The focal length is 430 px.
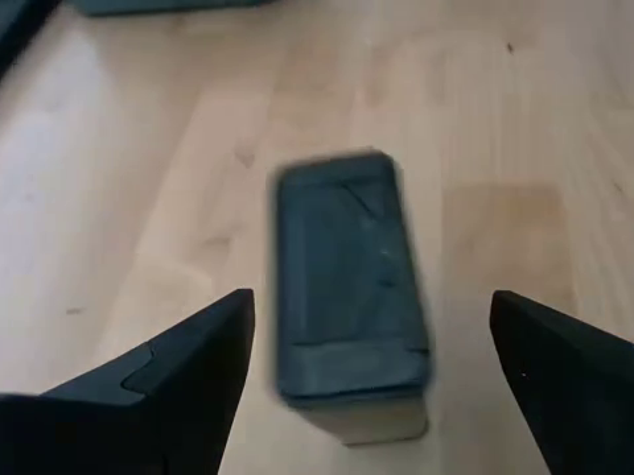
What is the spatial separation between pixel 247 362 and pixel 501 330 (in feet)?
0.20

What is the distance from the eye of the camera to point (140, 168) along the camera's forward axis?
0.759 ft

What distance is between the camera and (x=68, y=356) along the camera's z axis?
181mm

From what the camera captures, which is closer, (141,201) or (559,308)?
(559,308)

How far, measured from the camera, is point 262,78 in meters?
0.25

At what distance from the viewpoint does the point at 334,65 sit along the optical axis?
245 mm

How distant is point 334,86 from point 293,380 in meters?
0.19

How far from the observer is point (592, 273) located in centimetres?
15.5

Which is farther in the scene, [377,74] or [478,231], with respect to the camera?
[377,74]

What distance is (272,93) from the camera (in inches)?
9.54

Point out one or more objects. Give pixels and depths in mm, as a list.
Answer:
- dark tin (348, 280): 85 mm

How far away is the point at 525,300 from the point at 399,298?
0.114ft

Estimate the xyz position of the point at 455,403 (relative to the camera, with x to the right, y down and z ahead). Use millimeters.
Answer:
(47, 56, 142)

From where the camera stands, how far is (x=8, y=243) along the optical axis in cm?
22.2

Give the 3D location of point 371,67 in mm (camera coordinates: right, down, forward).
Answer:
(31, -95, 238)

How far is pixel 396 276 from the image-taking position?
0.08m
